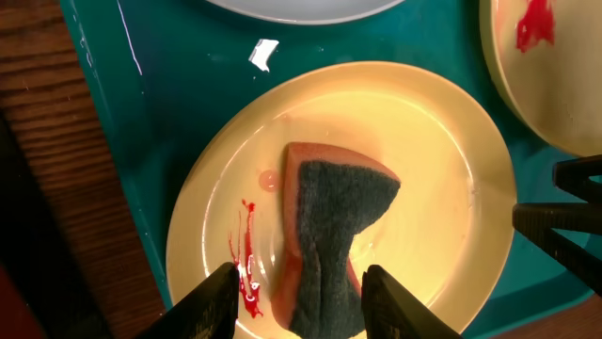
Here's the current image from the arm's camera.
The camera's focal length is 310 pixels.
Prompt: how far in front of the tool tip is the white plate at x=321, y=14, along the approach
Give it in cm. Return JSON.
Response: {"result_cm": 7.3}

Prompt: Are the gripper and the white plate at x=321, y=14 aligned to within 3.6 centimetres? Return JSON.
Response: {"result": false}

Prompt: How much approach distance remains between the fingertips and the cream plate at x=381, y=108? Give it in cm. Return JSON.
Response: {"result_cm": 8.4}

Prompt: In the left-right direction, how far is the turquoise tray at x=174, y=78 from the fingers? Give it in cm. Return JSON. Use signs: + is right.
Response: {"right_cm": -5.5}

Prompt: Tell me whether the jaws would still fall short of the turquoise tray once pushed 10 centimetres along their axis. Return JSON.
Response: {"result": false}

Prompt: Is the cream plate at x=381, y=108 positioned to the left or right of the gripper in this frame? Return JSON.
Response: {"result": "right"}

